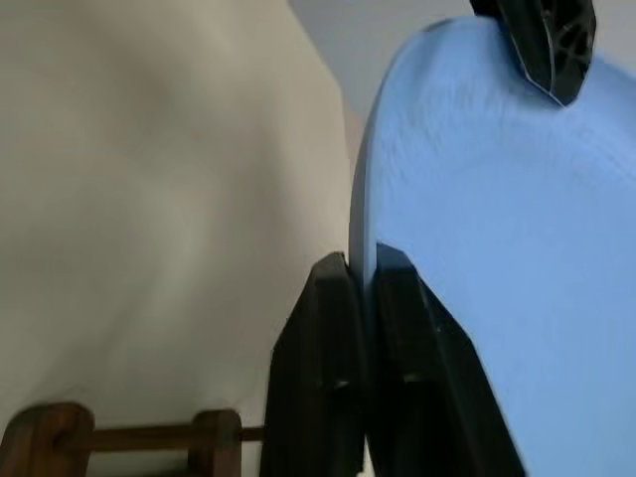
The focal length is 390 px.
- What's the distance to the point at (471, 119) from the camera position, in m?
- 0.14 m
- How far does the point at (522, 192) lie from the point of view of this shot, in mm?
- 145 mm
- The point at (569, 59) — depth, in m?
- 0.14 m
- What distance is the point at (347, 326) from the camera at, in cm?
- 6 cm
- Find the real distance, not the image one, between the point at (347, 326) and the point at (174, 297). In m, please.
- 0.19 m
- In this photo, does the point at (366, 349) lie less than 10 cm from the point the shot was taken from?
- yes
